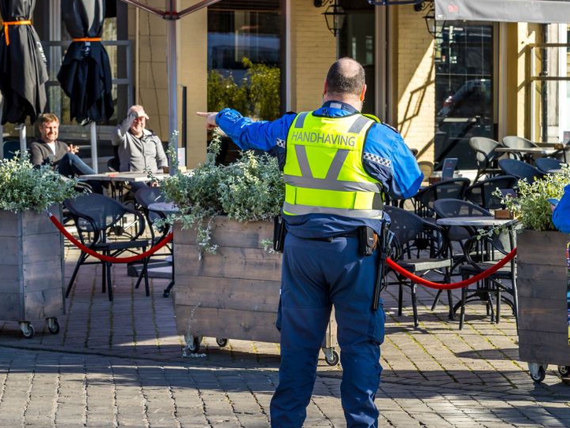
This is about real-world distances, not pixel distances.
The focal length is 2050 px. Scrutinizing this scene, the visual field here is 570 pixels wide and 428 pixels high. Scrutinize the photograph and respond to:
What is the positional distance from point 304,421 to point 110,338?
4.26 metres

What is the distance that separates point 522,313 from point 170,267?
5307 millimetres

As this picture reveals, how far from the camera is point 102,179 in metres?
19.9

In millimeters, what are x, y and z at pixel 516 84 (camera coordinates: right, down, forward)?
(3586, -2004, 31800)

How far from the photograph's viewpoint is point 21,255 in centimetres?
1393

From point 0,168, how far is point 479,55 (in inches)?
714

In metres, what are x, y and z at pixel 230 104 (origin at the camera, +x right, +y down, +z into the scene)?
(-0.76, -1.51, 28.40)

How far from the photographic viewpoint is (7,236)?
14.0 metres

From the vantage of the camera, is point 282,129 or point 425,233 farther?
point 425,233

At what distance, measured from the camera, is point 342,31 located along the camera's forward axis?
2986 centimetres

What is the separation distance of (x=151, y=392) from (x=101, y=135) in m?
14.9

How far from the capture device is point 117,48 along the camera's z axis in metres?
26.2

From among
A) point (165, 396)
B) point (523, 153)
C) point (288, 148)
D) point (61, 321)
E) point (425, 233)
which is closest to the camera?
point (288, 148)

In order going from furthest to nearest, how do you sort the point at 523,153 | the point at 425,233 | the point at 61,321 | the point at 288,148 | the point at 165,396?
the point at 523,153, the point at 425,233, the point at 61,321, the point at 165,396, the point at 288,148

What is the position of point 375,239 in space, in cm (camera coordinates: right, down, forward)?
(40, 11, 916)

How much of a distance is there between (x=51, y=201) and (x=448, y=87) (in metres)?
17.3

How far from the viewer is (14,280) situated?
552 inches

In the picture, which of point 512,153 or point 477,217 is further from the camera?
point 512,153

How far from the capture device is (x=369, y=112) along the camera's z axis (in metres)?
30.0

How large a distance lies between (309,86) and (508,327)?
47.1 feet

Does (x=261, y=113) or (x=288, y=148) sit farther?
(x=261, y=113)

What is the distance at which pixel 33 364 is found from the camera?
12930 mm

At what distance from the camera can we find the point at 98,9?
2159 centimetres
